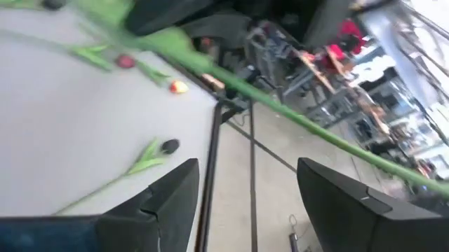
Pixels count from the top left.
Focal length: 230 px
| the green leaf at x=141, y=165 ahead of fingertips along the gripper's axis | 33.8 centimeters |
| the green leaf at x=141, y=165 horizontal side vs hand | Left |
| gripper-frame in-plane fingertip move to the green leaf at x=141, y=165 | 19.6 centimeters left, then 19.8 centimeters down |
